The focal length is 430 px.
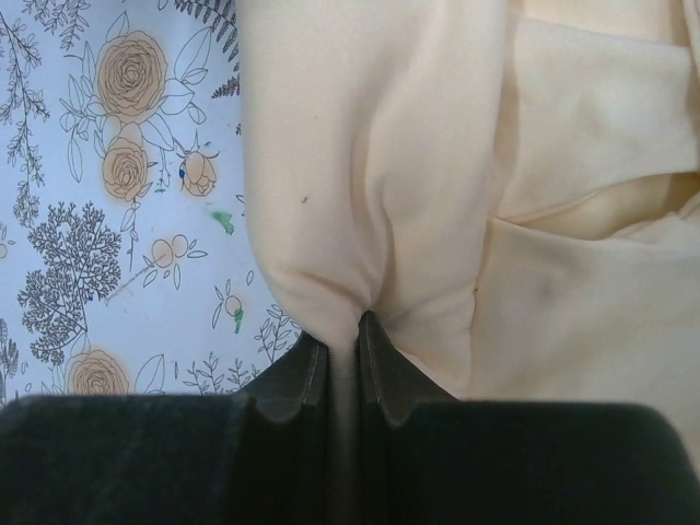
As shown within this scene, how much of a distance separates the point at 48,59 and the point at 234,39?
0.103 meters

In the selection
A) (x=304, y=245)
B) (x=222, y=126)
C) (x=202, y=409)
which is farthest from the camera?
(x=222, y=126)

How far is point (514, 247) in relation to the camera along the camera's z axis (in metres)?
0.136

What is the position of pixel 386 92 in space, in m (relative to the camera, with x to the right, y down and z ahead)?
(0.010, -0.051, 0.124)

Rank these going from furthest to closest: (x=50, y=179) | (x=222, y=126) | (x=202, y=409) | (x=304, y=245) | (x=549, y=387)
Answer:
(x=50, y=179) → (x=222, y=126) → (x=549, y=387) → (x=304, y=245) → (x=202, y=409)

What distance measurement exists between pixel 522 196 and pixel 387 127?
1.88 inches

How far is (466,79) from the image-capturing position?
0.413 feet

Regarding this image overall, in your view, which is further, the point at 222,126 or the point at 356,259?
the point at 222,126

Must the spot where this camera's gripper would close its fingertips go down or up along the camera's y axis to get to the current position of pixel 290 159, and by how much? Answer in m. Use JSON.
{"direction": "up", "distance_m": 0.048}

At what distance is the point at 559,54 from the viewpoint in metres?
0.126

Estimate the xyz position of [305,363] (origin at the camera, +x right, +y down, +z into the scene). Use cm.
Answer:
(-1.0, 2.2, 9.6)

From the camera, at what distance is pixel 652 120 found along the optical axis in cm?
12.3

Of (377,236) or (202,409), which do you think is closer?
(202,409)

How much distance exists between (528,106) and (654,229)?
0.171 ft

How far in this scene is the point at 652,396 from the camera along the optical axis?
13.1cm

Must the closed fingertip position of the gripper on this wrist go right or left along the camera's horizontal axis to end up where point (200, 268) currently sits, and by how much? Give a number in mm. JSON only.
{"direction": "left", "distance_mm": 63}

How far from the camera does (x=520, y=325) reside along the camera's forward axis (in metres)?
0.139

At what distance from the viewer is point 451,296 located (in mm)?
140

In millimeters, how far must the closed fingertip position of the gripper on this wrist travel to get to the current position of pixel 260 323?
45

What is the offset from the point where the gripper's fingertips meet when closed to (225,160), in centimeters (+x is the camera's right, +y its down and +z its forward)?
(-5.0, -6.3, 2.8)

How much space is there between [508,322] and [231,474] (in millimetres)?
120

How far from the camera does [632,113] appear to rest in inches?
4.87

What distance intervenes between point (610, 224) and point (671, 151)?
2.6 centimetres

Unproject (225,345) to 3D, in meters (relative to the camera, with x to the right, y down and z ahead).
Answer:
(-0.053, 0.033, 0.182)

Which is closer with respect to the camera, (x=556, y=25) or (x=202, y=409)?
(x=202, y=409)

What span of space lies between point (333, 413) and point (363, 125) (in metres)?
0.079

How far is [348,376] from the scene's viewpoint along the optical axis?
0.110 metres
